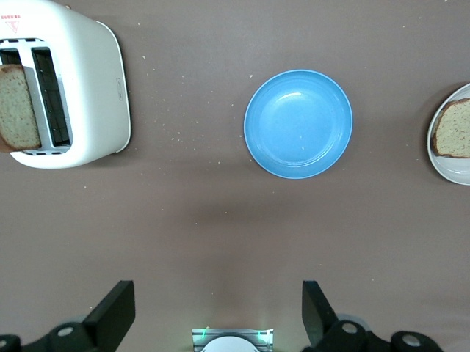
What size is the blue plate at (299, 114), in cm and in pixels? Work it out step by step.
Actual span ≈ 19.9 cm
Opposite edges: (298, 70), (298, 178)
Span in pixels = 178 - 70 = 108 px
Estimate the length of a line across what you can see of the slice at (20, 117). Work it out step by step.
Actual span ≈ 11.0 cm
Opposite edges: (20, 65), (20, 149)
Span in pixels = 149 - 65 = 84 px
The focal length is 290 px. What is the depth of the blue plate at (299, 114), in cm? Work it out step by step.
Distance from the camera = focal length * actual span / span in pixels = 290 * 19.9 / 108 = 53.4 cm
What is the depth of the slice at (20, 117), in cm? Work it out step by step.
Distance from the camera = focal length * actual span / span in pixels = 290 * 11.0 / 84 = 38.0 cm
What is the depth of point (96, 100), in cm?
41.0
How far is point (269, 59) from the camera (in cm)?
51.1
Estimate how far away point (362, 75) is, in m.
0.515
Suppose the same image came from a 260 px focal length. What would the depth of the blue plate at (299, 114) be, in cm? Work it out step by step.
Distance from the camera = focal length * actual span / span in pixels = 260 * 19.9 / 108 = 47.9 cm
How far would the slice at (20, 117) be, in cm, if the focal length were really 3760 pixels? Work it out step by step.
Distance from the camera = focal length * actual span / span in pixels = 3760 * 11.0 / 84 = 492.4 cm
